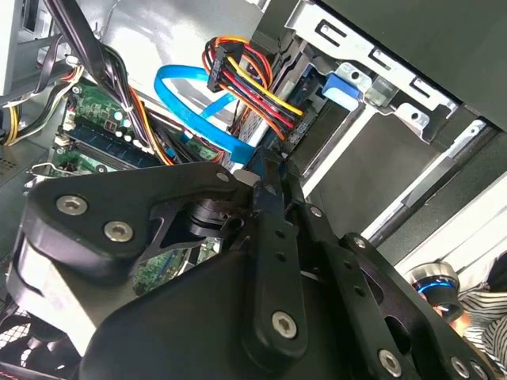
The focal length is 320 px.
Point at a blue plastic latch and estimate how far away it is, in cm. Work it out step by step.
Location: (344, 94)
Edges: (326, 83), (358, 103)
Size in the image = √((358 - 326)² + (103 - 83)²) = 38 px
True size ≈ 1.7 cm
Distance from the camera = focal length · true size / size in the image = 320 · 1.7 / 38 = 14.3 cm
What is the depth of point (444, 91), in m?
0.130
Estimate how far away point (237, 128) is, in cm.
23.8
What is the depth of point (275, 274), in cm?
7.5
